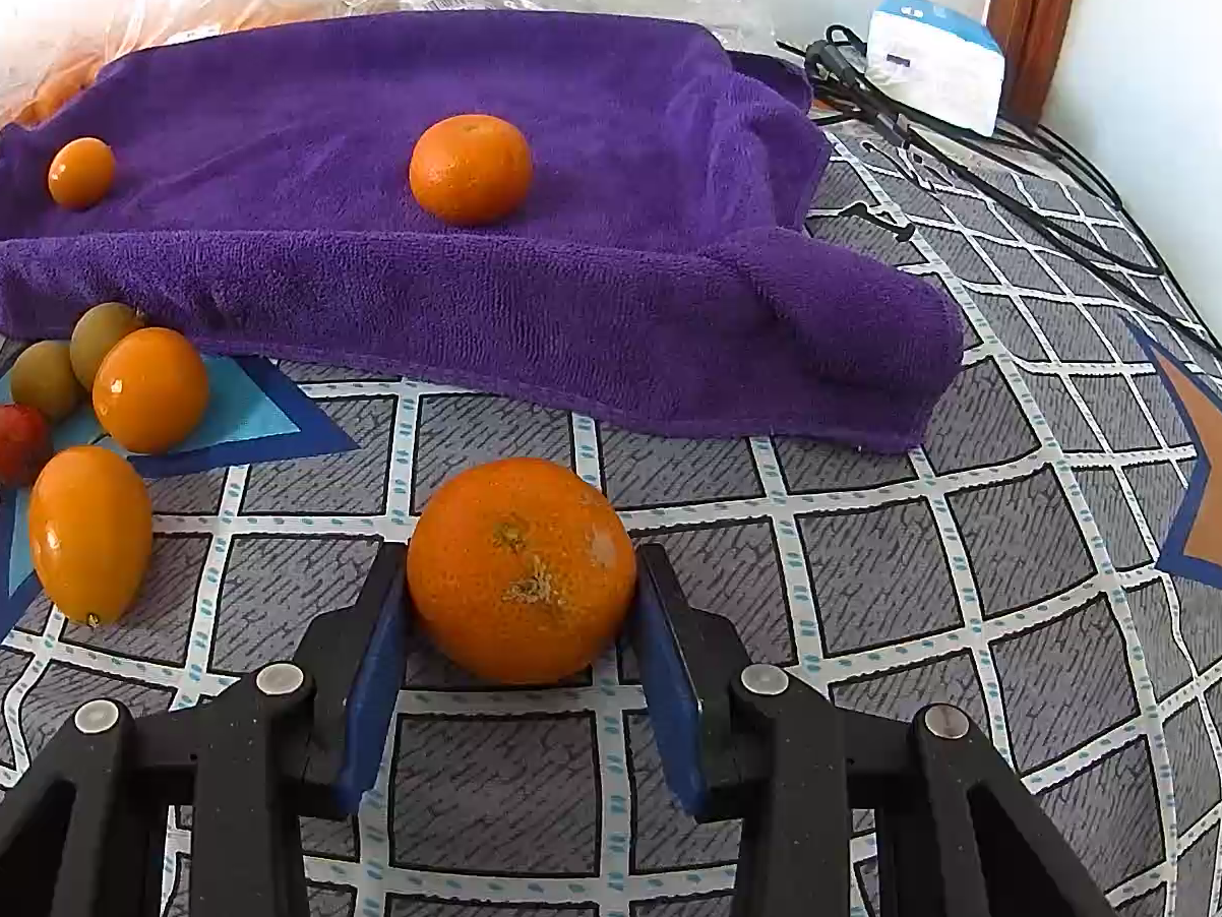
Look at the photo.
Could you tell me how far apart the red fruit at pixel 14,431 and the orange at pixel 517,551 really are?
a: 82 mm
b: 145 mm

b

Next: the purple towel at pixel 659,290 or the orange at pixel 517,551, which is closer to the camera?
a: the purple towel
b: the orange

b

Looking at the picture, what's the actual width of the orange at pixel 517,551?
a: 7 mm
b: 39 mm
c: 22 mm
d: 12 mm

b

